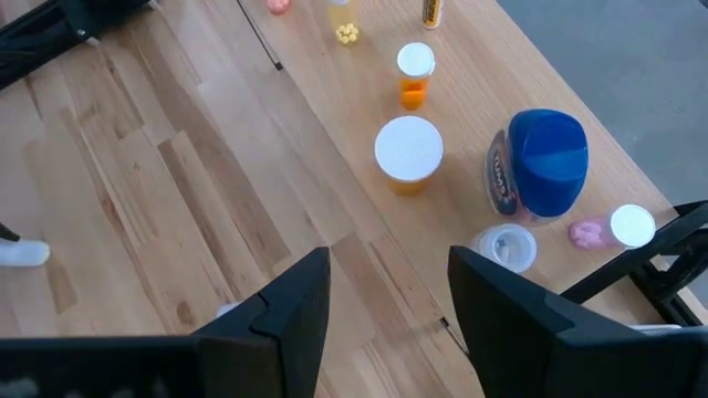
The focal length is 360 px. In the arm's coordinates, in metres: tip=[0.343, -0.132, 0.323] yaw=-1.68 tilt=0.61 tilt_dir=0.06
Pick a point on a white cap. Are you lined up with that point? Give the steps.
White cap: pixel (409, 139)
Spot straight below the gripper: (403, 280)
Offset right in the picture ≈ 0.008 m
Offset up in the picture ≈ 0.087 m
Picture right, in the arm's axes = (cos(yaw), sin(yaw)) = (cos(-1.68), sin(-1.68)) = (-0.109, -0.994)
Picture up, in the arm's axes = (-sin(yaw), cos(yaw)) = (0.994, -0.109)
Move = offset right · picture right + offset up · picture up = 0.008 · (-0.109, -0.994) + 0.087 · (0.994, -0.109) = (0.086, -0.017) m
New position = tip + move = (0.343, -0.132) + (0.086, -0.017) = (0.429, -0.149) m
Length of the move = √(0.086² + (-0.017)²) = 0.088 m
Lined up (within 0.02 m)? 0.088 ≥ 0.02, so no
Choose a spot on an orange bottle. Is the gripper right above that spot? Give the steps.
Orange bottle: pixel (416, 56)
Spot straight below the gripper: (403, 280)
Offset right in the picture ≈ 0.015 m
Offset up in the picture ≈ 0.150 m
Picture right, in the arm's axes = (cos(yaw), sin(yaw)) = (cos(-1.68), sin(-1.68)) = (-0.109, -0.994)
Picture up, in the arm's axes = (-sin(yaw), cos(yaw)) = (0.994, -0.109)
Move = offset right · picture right + offset up · picture up = 0.015 · (-0.109, -0.994) + 0.150 · (0.994, -0.109) = (0.147, -0.031) m
New position = tip + move = (0.343, -0.132) + (0.147, -0.031) = (0.490, -0.163) m
Length of the move = √(0.147² + (-0.031)²) = 0.150 m
Lined up (within 0.02 m)? 0.150 ≥ 0.02, so no
